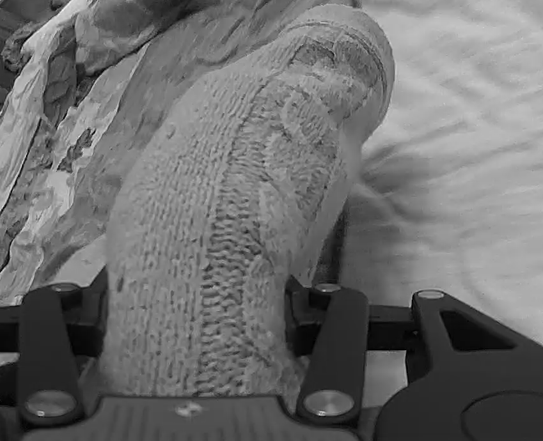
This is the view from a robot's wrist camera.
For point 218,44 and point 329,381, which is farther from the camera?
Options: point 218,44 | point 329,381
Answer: point 218,44
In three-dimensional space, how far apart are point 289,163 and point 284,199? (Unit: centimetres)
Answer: 1.3cm
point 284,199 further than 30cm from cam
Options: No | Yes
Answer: No
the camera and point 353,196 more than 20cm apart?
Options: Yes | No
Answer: Yes
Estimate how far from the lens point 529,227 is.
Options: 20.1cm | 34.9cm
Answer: 20.1cm
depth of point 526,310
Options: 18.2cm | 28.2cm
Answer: 18.2cm
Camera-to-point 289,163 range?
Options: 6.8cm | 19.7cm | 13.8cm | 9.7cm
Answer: 13.8cm
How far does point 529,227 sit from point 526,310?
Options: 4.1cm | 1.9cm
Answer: 4.1cm
